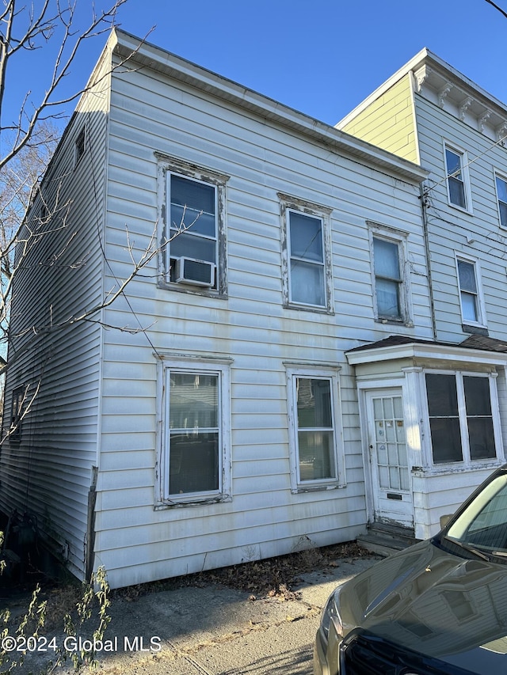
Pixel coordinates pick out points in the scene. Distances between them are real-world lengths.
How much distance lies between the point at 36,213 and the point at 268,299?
24.7 ft

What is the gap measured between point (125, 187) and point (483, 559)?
5.87 m

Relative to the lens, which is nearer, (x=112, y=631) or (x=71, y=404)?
(x=112, y=631)

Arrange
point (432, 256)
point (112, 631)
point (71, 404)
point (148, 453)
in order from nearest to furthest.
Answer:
point (112, 631), point (148, 453), point (71, 404), point (432, 256)

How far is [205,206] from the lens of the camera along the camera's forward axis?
7398mm

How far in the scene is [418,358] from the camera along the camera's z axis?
7.70 metres

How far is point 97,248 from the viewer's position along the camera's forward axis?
662 centimetres

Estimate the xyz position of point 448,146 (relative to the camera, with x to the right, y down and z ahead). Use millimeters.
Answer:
(4903, -4793, 12164)

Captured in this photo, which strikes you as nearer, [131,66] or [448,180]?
[131,66]

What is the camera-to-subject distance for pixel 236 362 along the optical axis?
23.4 ft

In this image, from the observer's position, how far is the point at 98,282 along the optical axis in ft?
21.2

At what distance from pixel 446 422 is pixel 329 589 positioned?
3.57m

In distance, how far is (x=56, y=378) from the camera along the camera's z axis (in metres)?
8.29

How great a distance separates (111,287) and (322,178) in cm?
470

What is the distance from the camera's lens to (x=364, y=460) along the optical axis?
8305 mm

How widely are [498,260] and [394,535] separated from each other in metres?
8.47

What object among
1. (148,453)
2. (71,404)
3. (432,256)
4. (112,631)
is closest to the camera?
(112,631)

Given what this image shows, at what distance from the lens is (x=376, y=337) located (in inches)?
356

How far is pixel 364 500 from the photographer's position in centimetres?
816

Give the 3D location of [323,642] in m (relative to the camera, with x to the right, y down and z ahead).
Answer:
(0.41, 1.78, 2.81)

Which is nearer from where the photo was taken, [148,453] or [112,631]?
[112,631]

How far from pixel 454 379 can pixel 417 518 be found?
247 cm

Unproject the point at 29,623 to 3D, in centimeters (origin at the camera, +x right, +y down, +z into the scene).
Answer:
(-217, 278, 470)
